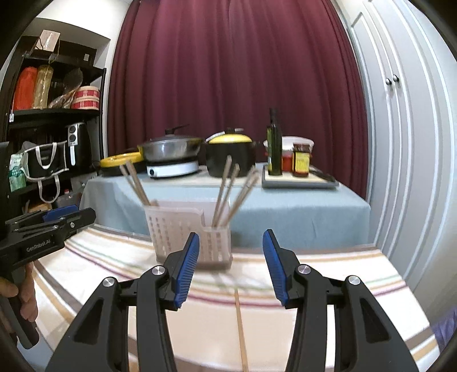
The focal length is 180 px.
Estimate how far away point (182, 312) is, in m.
0.243
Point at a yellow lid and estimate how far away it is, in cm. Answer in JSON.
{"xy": [229, 137], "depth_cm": 67.5}
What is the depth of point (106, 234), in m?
0.496
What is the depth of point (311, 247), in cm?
51.7
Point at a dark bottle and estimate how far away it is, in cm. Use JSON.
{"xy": [273, 131], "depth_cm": 61.4}
